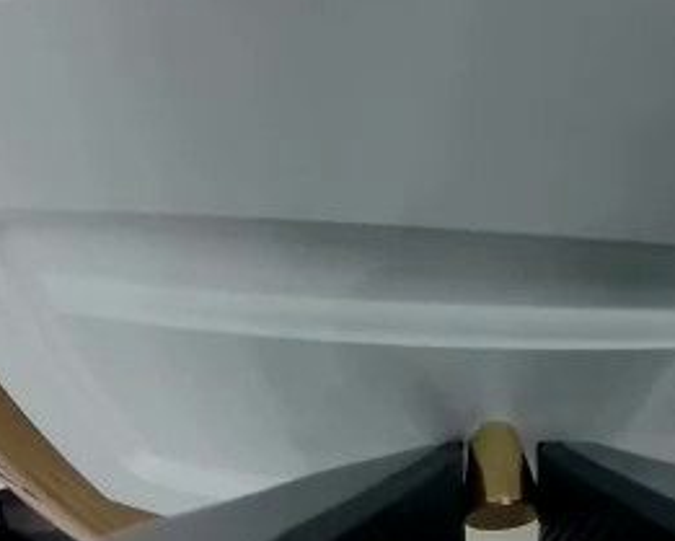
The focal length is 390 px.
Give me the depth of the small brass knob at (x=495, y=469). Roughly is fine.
0.09 m

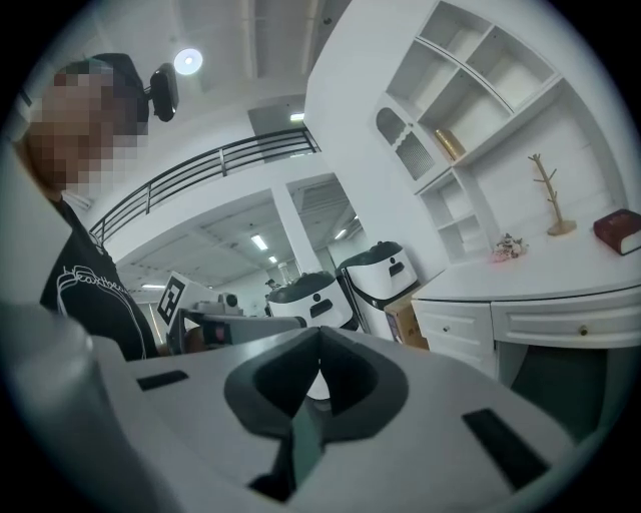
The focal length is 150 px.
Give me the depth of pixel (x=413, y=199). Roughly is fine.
1.13 m

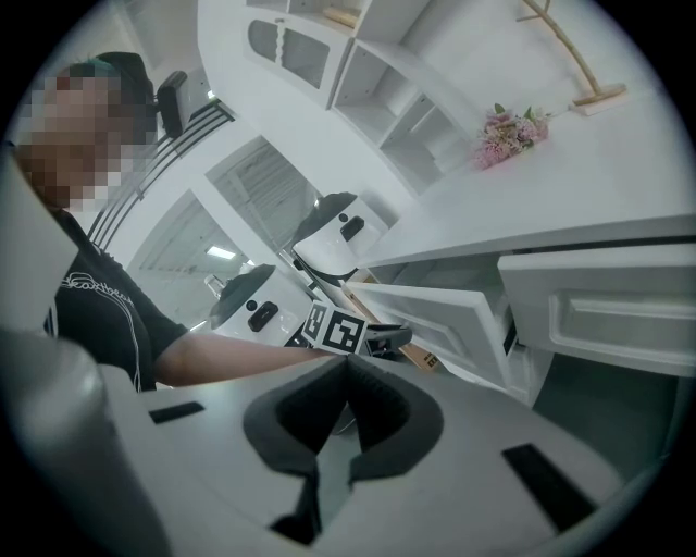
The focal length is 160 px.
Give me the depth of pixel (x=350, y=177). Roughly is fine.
1.10 m

